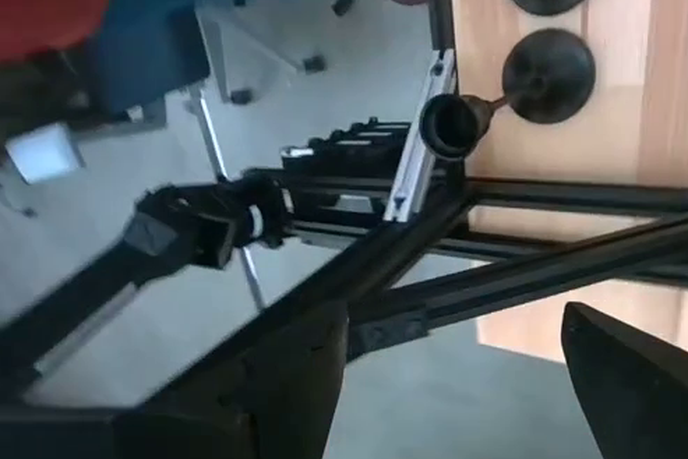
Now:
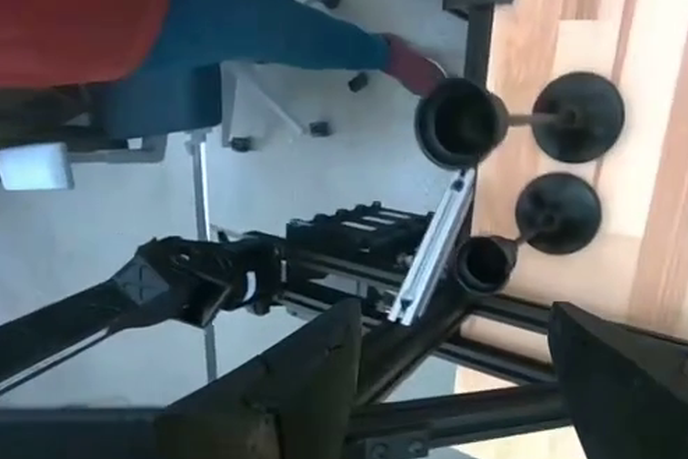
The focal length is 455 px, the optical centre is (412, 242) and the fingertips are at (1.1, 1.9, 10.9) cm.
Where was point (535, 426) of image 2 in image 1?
[537, 293]
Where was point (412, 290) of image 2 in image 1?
[404, 187]
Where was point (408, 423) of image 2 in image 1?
[402, 305]
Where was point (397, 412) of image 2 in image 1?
[389, 296]
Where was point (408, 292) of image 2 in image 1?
[400, 189]
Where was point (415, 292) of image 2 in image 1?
[407, 188]
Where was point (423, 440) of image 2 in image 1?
[421, 320]
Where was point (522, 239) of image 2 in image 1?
[502, 102]
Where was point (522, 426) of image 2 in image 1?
[524, 294]
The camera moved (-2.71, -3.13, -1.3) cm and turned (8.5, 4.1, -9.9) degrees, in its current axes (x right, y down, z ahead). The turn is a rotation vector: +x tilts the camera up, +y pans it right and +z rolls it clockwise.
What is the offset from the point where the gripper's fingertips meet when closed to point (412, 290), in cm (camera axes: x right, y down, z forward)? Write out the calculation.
Match in image 1: (404, 187)
Lens distortion: small
With the camera's turn undone = (404, 187) rotated by (-8.5, -4.1, 9.9) degrees = (375, 251)
Disparity in y = 251 - 290 = -39 px
Pixels from centre = 251 - 242 = 9 px
Depth = (focal length * move down - pixels from centre * move ahead) / disparity = (455 * (-3.13) - 9 * (-1.3)) / (-39) = (-1424.15 - (-11.7)) / (-39) = -1412.45 / (-39) = 36.2 cm
Right of the camera = (x - centre x) * depth / focal length = (412 - 412) * 36.2 / 455 = 0.0 cm
Down from the camera = (y - centre y) * depth / focal length = (290 - 242) * 36.2 / 455 = 3.8 cm
Offset = (right, down, depth) - fingertips = (0.0, 3.8, 36.2) - (1.1, 1.9, 10.9) = (-1.1, 1.9, 25.3) cm
Between the fingers? no
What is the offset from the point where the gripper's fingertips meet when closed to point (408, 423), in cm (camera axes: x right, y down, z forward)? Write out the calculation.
Match in image 1: (402, 305)
Lens distortion: small
With the camera's turn undone = (402, 305) rotated by (-8.5, -4.1, 9.9) degrees = (351, 370)
Disparity in x = 351 - 408 = -57 px
Pixels from centre = 351 - 412 = -61 px
Depth = (focal length * move right - pixels from centre * move ahead) / disparity = (455 * (-2.71) - (-61) * (-1.3)) / (-57) = (-1233.05 - 79.3) / (-57) = -1312.35 / (-57) = 23.0 cm
Right of the camera = (x - centre x) * depth / focal length = (408 - 412) * 23.0 / 455 = -0.2 cm
Down from the camera = (y - centre y) * depth / focal length = (423 - 242) * 23.0 / 455 = 9.1 cm
Offset = (right, down, depth) - fingertips = (-0.2, 9.1, 23.0) - (1.1, 1.9, 10.9) = (-1.3, 7.2, 12.1) cm
Between the fingers? no
